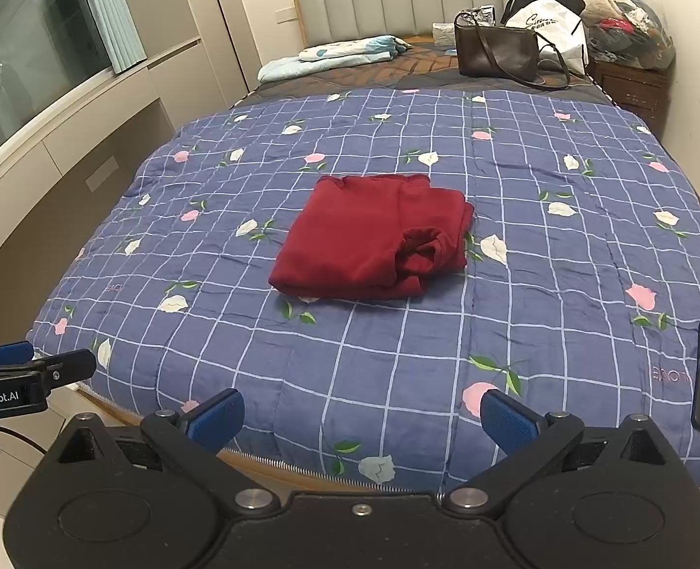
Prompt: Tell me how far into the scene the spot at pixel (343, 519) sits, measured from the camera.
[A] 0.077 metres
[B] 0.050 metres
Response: B

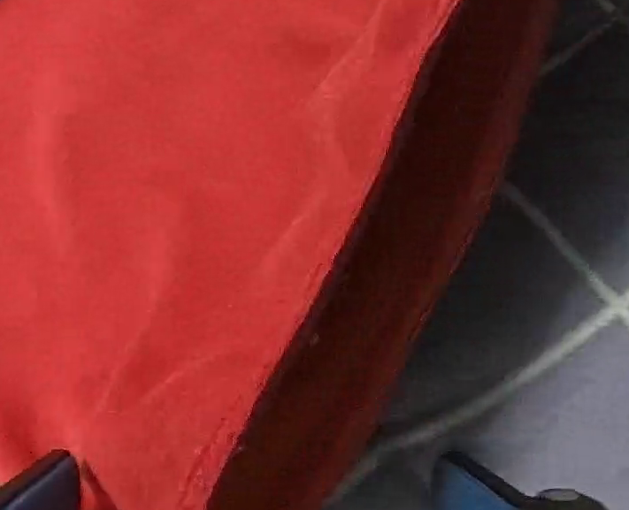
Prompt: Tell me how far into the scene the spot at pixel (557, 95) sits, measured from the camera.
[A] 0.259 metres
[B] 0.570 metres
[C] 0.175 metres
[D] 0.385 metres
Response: C

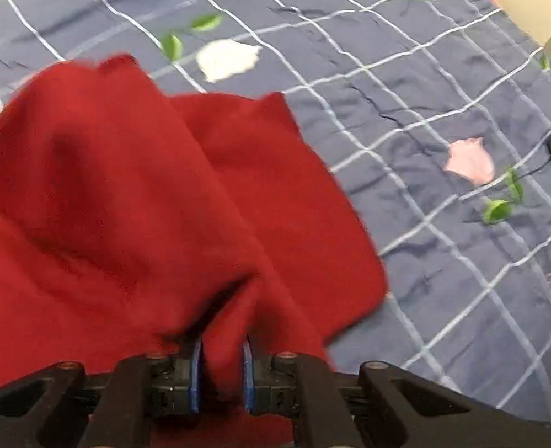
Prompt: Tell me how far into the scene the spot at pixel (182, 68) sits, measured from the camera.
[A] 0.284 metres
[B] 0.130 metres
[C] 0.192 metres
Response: A

